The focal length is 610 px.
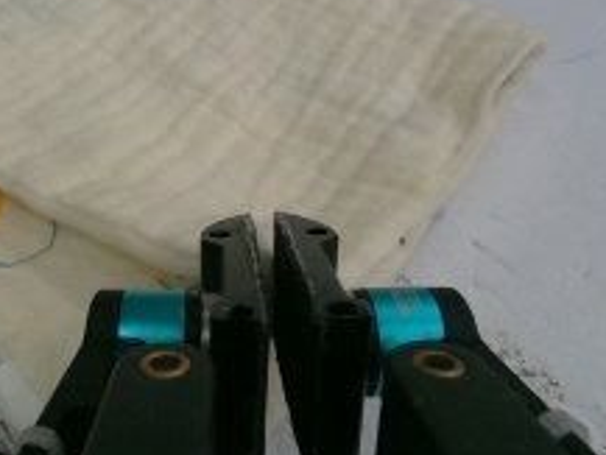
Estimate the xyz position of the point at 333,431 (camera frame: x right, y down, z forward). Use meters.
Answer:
(0.004, 0.026, 0.079)

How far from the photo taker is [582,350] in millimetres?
142

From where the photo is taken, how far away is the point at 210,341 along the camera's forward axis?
77mm

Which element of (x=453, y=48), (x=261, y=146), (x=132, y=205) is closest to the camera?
(x=132, y=205)

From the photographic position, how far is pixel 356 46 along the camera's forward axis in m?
0.173

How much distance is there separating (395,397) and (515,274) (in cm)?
9.0

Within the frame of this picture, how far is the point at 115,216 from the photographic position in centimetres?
12.0

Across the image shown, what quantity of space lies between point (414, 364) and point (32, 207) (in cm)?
9.8

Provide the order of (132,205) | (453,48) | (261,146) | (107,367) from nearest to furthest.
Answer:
(107,367)
(132,205)
(261,146)
(453,48)

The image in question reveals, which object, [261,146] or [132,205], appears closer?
[132,205]

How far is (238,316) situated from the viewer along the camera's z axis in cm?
7.7

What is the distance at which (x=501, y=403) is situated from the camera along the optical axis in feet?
0.214

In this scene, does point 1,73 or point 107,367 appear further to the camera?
point 1,73

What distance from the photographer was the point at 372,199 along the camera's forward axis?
0.443 ft

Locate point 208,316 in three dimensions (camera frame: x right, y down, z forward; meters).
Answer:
(-0.013, 0.012, 0.082)

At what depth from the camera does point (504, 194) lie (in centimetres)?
16.5

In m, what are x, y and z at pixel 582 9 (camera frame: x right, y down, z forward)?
(0.090, -0.072, 0.219)

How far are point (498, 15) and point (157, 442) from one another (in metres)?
0.163

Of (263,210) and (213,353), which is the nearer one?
(213,353)

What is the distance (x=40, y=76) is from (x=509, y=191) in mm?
126

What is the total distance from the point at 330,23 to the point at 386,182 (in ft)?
0.201

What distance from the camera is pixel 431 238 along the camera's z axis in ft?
0.495

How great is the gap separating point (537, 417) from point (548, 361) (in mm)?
76
